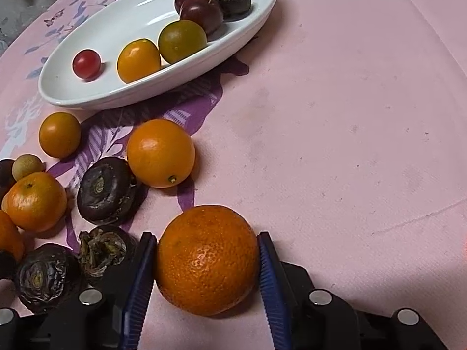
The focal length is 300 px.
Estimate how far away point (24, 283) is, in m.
0.137
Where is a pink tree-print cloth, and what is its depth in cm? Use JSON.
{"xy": [402, 125], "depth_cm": 13.8}
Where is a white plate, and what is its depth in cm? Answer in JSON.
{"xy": [140, 14], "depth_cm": 34.9}
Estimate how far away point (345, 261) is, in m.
0.111
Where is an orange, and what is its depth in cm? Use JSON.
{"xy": [208, 251], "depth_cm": 9.9}
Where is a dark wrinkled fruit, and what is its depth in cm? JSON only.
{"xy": [47, 276], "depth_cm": 13.6}
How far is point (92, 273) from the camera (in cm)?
13.5
